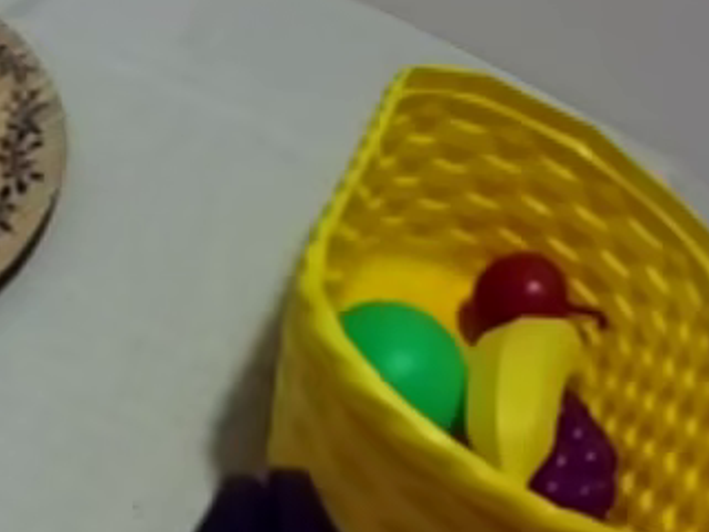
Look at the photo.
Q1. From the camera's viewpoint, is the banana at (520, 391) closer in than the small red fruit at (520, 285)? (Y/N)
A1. Y

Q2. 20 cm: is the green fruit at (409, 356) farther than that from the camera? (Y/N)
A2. Y

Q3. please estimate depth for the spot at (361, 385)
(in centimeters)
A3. Depth: 21.7 cm.

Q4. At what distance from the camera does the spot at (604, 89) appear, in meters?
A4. Looks like 0.626 m.

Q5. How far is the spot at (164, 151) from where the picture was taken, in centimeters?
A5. Looks like 41.2 cm.

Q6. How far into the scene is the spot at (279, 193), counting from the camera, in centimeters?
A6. Close to 42.3 cm.

